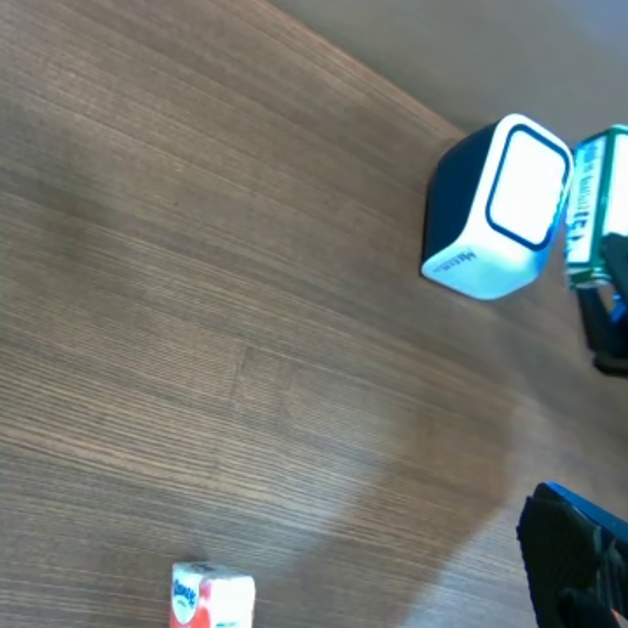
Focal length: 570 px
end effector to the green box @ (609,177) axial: 28.2 centimetres.
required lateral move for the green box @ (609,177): Right.
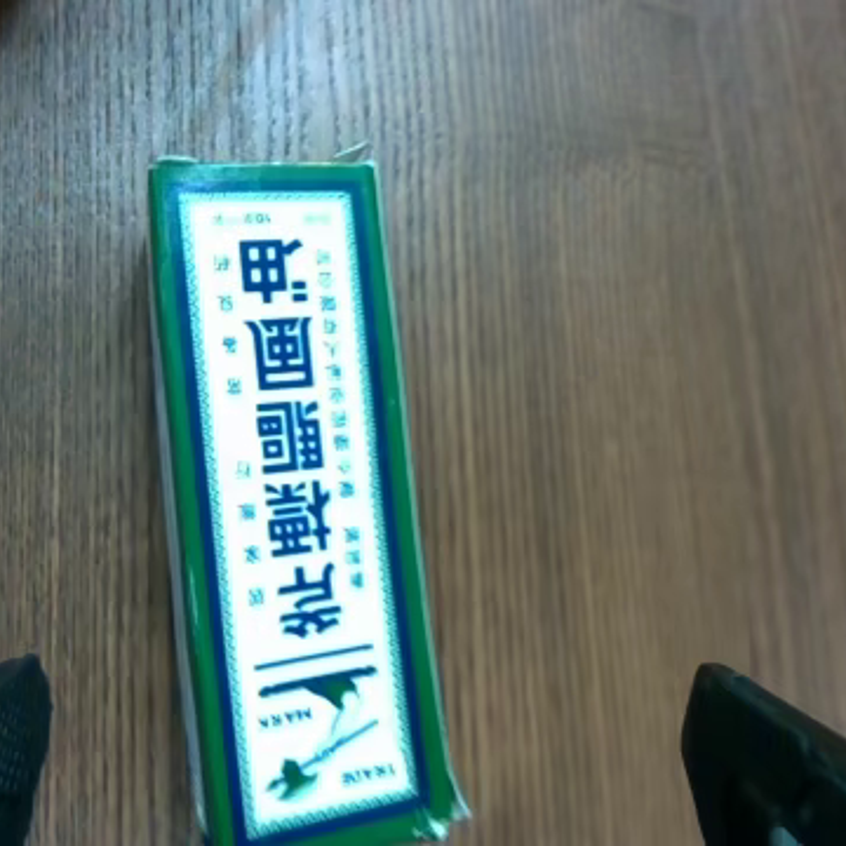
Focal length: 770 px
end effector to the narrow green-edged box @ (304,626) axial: 0.9 centimetres.
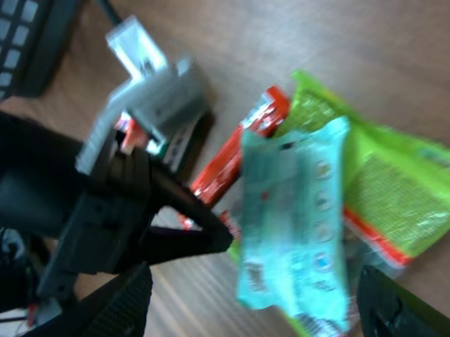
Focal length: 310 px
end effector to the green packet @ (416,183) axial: 9.1 centimetres.
